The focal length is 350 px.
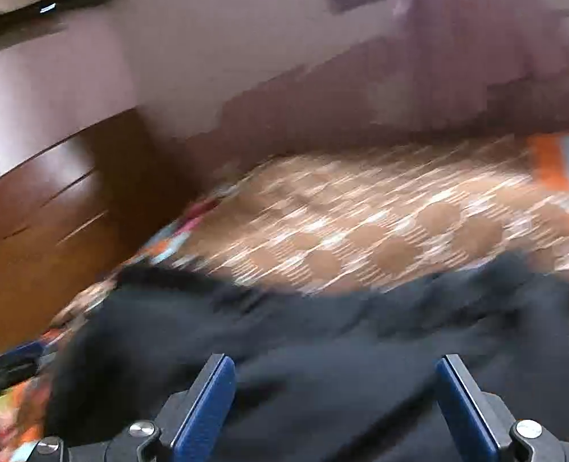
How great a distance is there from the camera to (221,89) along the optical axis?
1194 mm

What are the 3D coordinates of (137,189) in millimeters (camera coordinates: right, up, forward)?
(-556, 164, 1234)

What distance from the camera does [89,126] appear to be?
1.107m

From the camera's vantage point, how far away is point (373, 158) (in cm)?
86.3

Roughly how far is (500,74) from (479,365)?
80.4 cm

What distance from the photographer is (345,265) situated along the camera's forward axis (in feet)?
1.475

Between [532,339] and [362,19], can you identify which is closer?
[532,339]

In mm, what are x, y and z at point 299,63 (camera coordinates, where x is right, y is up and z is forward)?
(32, 532, 1023)

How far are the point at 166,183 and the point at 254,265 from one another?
0.952 metres

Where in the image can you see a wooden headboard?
(22, 248)

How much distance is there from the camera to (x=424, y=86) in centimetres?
81.8

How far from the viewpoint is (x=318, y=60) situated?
991mm

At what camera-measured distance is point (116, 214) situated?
1.145m

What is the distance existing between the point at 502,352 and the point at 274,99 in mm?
1082

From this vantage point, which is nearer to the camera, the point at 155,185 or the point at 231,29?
the point at 231,29

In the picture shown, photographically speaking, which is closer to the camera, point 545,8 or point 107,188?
point 545,8

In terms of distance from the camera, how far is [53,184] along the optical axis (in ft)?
3.177
